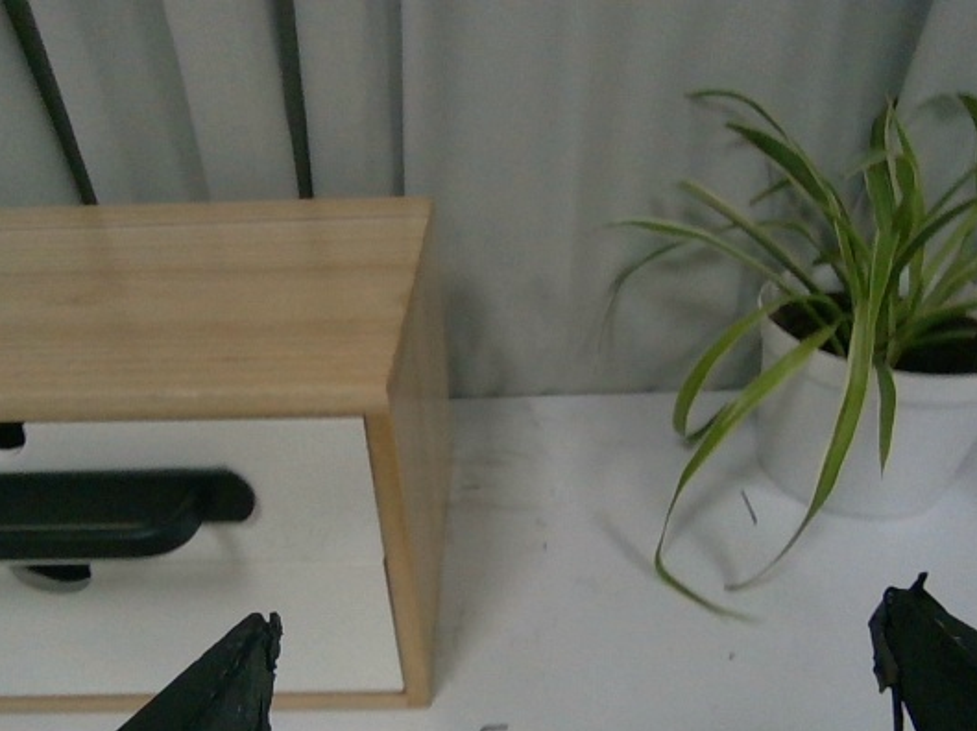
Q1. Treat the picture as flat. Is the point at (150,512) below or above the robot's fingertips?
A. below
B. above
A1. B

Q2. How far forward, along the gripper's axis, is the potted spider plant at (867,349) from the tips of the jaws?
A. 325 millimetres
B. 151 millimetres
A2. A

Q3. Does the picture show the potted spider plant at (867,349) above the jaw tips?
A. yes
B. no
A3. A

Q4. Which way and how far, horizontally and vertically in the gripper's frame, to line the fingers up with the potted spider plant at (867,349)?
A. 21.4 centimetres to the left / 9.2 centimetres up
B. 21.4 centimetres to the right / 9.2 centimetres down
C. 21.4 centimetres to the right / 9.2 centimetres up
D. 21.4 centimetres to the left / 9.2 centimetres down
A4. B

